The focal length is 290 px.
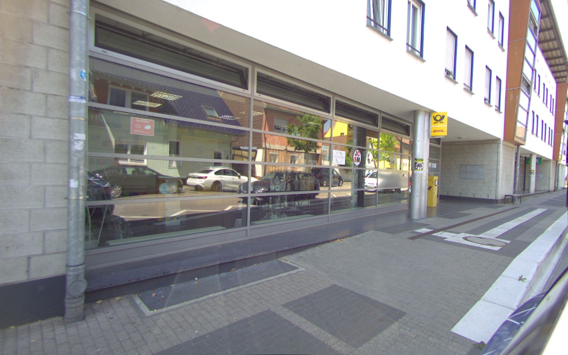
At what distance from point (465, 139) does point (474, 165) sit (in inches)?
54.0

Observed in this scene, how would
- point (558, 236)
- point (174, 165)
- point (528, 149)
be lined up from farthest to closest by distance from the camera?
1. point (528, 149)
2. point (174, 165)
3. point (558, 236)

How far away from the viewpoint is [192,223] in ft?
24.5

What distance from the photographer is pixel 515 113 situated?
13.8m

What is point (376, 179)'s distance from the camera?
8852 millimetres

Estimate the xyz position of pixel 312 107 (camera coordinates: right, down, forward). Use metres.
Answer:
(0.69, -1.39, 6.38)

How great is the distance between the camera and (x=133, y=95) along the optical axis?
691 centimetres

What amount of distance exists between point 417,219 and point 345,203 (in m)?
1.99

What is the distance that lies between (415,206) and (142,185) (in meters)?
7.73

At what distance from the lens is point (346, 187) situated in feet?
28.8

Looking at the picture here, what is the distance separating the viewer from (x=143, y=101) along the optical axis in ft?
24.8

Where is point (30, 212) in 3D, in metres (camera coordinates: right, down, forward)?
(-2.19, 0.32, 2.57)

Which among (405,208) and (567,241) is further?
(405,208)

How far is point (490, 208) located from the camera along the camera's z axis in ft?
38.0

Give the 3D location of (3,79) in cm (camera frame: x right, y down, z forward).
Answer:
(-230, -76, 244)

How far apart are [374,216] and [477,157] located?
9812 mm

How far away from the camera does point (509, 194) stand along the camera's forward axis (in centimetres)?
1419

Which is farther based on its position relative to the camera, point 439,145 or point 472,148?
point 472,148

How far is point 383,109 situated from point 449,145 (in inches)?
363

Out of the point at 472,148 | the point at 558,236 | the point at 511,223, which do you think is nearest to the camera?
the point at 558,236

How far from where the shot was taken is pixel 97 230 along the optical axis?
24.8 ft

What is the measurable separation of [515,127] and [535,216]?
600 centimetres

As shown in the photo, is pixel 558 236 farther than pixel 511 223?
No
